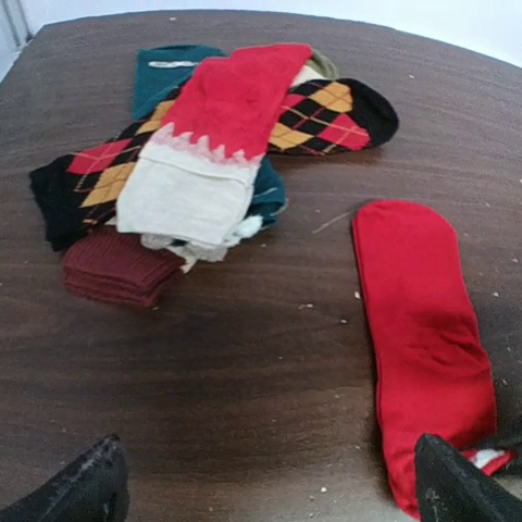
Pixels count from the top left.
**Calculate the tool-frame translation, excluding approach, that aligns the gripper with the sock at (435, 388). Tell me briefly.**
The gripper should go 10.3 cm right and 6.7 cm down.

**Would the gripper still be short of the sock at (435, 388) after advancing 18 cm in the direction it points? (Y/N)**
N

